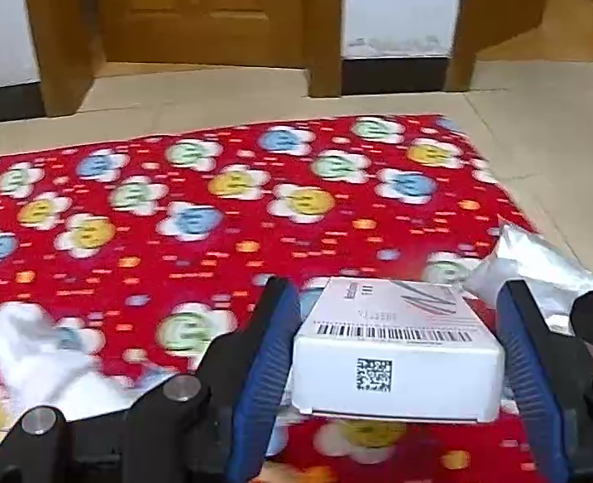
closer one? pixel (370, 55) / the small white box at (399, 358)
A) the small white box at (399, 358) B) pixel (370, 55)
A
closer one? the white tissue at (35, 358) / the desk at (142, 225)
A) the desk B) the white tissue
B
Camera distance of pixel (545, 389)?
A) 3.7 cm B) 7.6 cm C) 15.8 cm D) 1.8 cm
B
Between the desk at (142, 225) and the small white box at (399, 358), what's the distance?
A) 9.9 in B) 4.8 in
A
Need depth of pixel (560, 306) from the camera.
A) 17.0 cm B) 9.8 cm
A
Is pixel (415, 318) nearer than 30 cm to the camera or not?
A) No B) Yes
B
